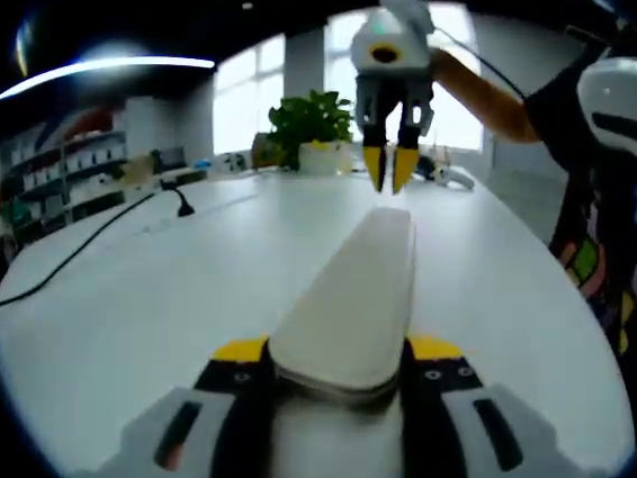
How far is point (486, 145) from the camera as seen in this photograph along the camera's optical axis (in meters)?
1.91

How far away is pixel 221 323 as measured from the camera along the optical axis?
0.14m

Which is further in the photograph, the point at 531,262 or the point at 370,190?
the point at 370,190

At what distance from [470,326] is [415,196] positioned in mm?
427

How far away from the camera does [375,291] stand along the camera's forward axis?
0.417 feet

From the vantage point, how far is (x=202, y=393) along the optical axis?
60mm

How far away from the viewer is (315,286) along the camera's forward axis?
5.35 inches

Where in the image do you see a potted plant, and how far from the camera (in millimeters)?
[310, 120], 902 millimeters

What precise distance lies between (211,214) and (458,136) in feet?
8.48

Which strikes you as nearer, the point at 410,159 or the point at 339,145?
the point at 410,159

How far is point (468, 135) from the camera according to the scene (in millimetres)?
1978

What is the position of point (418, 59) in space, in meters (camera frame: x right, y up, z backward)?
(0.086, 0.164, -0.153)

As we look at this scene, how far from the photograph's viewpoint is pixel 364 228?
21.4cm

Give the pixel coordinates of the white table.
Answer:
[129, 317]

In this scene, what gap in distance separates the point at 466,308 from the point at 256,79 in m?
4.12

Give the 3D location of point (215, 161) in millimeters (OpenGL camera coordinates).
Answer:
(-1968, 1443, -3989)

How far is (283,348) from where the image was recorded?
93 mm

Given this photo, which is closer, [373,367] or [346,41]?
[373,367]

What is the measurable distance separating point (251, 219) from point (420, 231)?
25.1 cm

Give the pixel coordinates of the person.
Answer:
(608,250)
